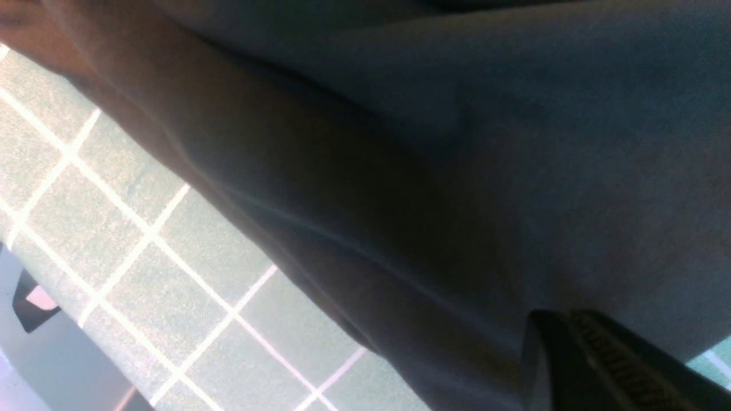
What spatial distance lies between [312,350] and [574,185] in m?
0.118

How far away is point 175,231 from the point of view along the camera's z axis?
0.219m

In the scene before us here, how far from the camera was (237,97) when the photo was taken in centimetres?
17.5

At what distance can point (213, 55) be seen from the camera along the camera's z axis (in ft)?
0.588

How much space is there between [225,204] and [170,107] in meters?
0.040

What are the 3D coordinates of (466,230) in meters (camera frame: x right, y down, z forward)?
(0.030, 0.005, 0.173)

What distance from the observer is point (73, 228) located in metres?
0.230

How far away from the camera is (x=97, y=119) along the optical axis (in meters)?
0.219

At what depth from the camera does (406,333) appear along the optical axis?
0.575ft

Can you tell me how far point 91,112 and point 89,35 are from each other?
0.044 meters

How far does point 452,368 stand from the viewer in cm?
17.4

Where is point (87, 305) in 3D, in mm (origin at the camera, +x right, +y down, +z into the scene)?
(-130, 41, 235)

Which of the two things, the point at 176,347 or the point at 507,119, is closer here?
the point at 507,119

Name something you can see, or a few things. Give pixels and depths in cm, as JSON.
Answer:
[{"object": "shirt", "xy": [457, 143], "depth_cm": 17.1}]

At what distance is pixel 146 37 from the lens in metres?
0.180

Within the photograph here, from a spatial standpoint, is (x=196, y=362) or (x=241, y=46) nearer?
(x=241, y=46)

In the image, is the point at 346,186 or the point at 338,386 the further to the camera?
the point at 338,386
